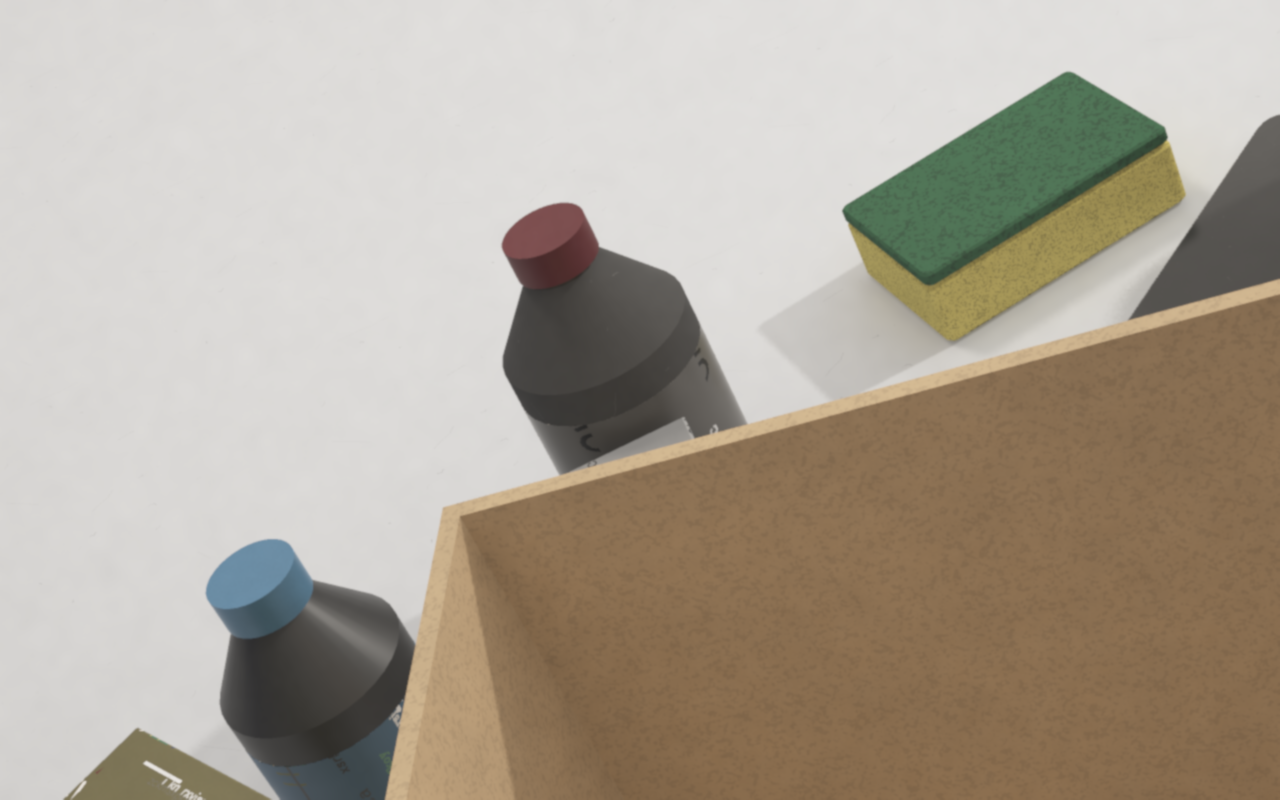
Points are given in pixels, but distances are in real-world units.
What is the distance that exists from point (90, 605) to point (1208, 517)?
585 mm

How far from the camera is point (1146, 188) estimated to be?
0.92 m

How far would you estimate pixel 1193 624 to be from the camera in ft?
1.86

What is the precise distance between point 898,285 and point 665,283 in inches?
5.65

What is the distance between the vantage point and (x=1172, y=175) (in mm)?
917

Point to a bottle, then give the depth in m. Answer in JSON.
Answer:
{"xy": [310, 675], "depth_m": 0.735}

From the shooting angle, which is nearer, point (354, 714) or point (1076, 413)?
point (1076, 413)

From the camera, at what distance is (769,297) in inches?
38.80

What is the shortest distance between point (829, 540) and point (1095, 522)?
0.198 feet

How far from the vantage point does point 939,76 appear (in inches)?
42.01

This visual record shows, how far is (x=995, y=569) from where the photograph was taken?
22.04 inches

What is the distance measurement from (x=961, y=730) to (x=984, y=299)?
34.1 cm

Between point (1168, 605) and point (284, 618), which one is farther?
point (284, 618)

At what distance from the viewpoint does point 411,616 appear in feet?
3.00

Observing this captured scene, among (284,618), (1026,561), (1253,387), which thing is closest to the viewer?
(1253,387)

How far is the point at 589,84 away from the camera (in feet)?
3.90

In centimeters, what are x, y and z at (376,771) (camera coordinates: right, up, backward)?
(-8.2, -11.5, -74.9)

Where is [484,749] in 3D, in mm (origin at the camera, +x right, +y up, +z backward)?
(-35, -78, -538)
